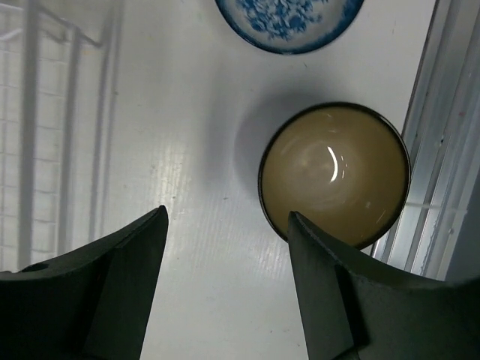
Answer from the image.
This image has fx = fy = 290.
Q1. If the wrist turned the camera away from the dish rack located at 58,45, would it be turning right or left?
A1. Right.

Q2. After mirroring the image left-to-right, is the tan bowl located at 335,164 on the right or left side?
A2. Left.

